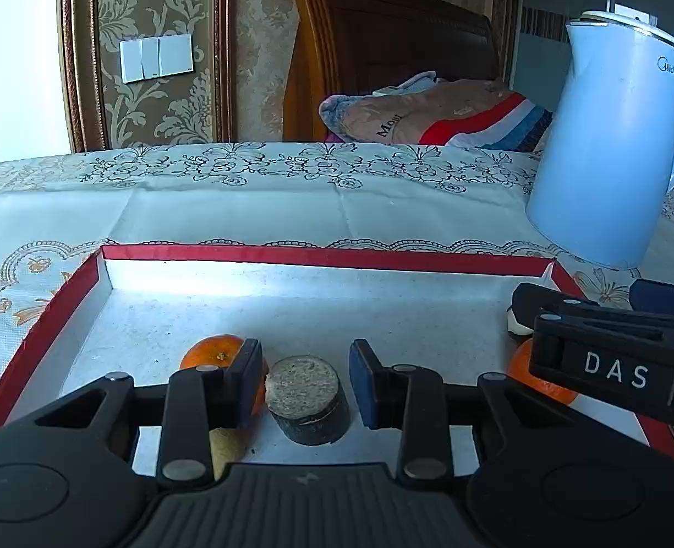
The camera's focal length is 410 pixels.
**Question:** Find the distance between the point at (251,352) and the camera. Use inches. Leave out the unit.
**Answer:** 4.9

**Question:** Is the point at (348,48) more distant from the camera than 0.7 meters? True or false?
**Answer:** true

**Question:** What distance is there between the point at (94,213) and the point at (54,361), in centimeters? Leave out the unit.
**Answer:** 20.5

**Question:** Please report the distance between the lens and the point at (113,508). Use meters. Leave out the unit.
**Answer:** 0.047

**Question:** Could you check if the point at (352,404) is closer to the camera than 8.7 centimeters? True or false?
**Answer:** false

